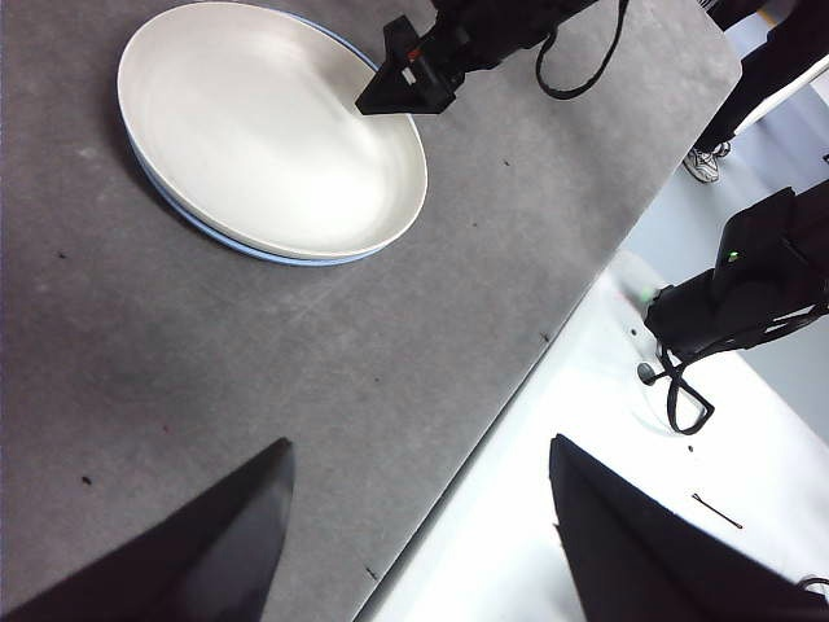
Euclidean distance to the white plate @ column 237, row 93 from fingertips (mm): 364
